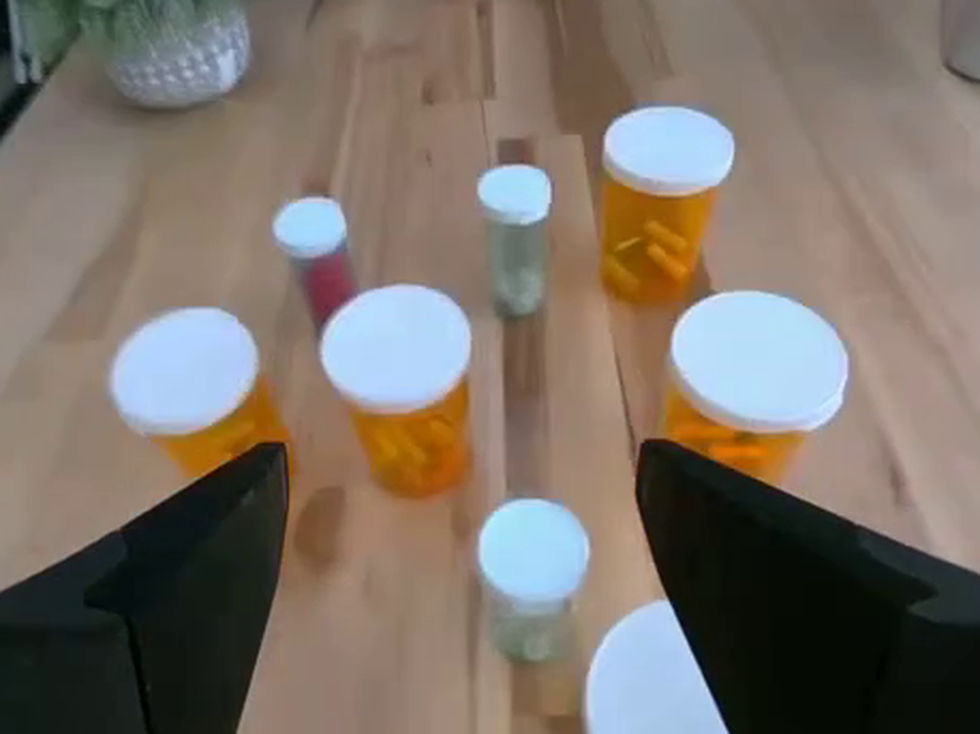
Carrying the white cap at (760, 356) to the bottle at (512, 187) means a horizontal move to the left in the frame.
Vertical direction in the photo, the white cap at (760, 356) to the bottle at (512, 187): up.
